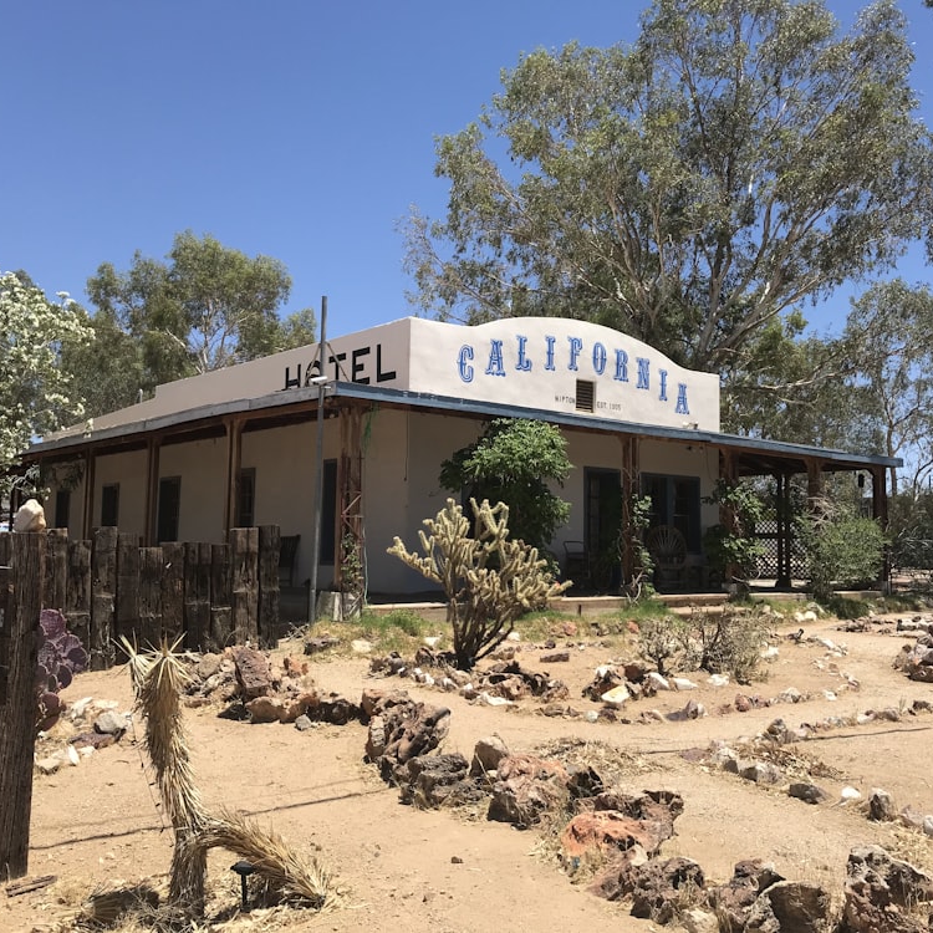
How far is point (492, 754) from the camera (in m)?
5.242
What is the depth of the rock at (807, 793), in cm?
505.1
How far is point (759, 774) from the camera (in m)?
5.328
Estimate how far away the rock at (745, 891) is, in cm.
348.6
